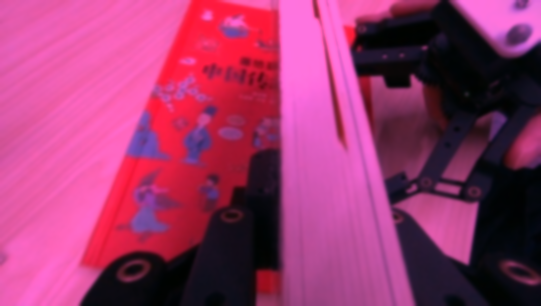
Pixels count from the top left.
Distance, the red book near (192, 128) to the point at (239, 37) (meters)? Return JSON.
{"value_m": 0.102}
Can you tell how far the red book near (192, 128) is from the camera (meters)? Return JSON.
{"value_m": 0.199}
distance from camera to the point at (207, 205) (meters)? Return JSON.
{"value_m": 0.175}
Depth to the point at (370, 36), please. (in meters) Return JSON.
{"value_m": 0.188}
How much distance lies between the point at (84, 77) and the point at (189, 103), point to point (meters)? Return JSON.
{"value_m": 0.094}
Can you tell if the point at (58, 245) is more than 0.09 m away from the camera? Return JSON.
{"value": true}
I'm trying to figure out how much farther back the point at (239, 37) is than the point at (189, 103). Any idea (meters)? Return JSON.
{"value_m": 0.038}
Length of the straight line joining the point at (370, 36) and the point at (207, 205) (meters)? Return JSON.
{"value_m": 0.157}
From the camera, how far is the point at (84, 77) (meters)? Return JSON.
{"value_m": 0.222}
